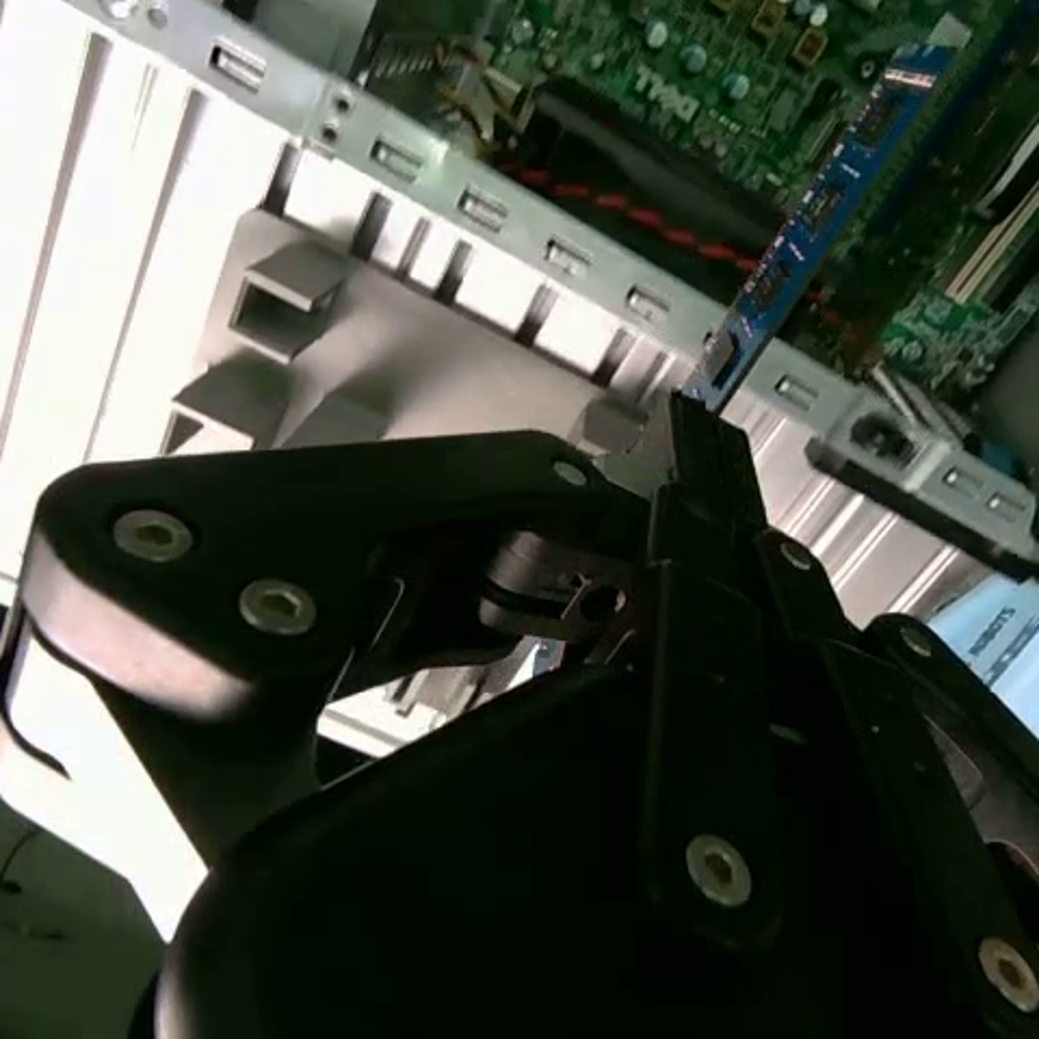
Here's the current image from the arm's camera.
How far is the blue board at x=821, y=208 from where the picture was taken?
Roughly 16.7cm.
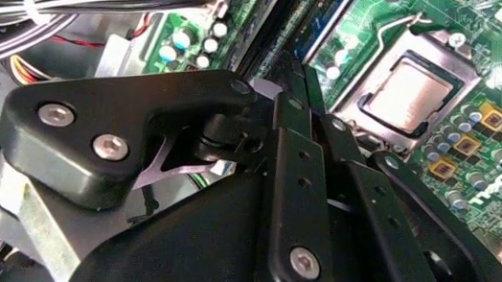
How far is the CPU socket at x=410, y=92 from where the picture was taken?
Roughly 18.1cm.
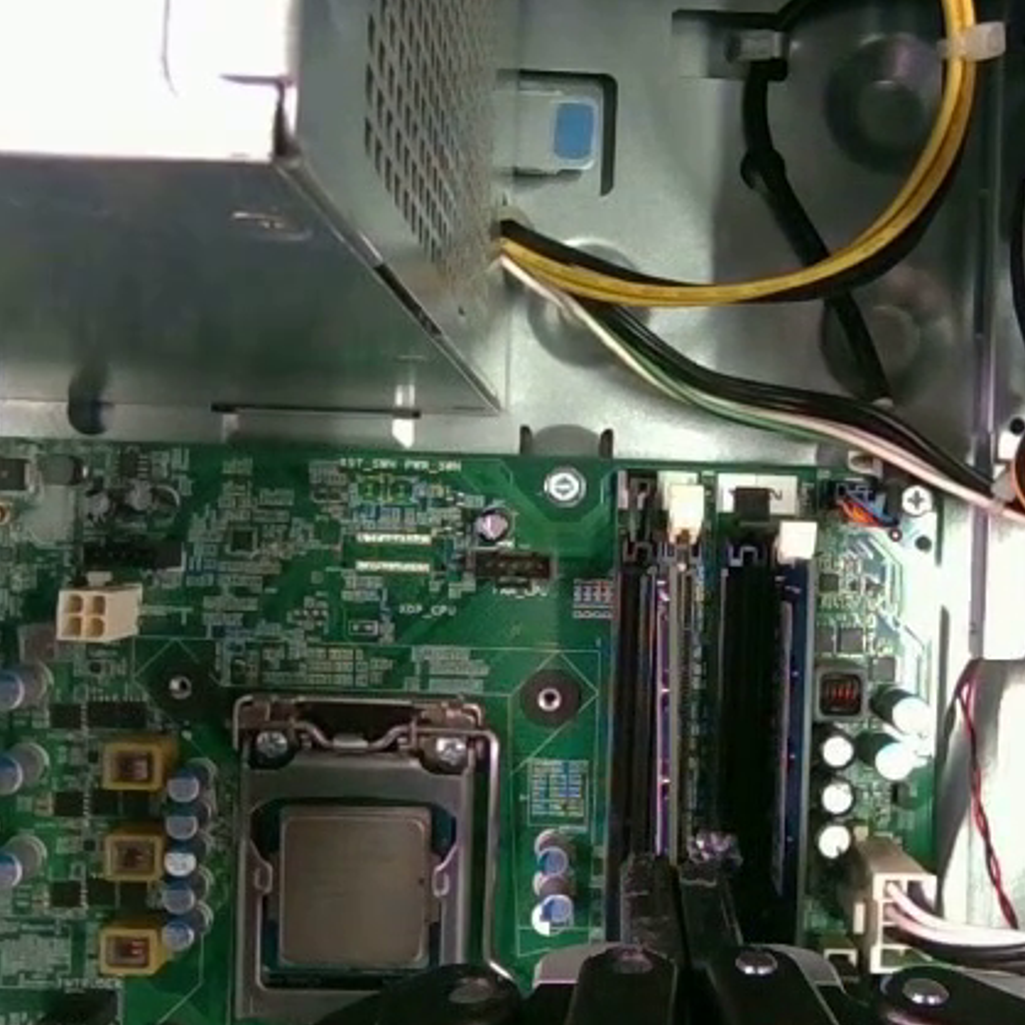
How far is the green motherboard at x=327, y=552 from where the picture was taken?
Roughly 19.8cm.
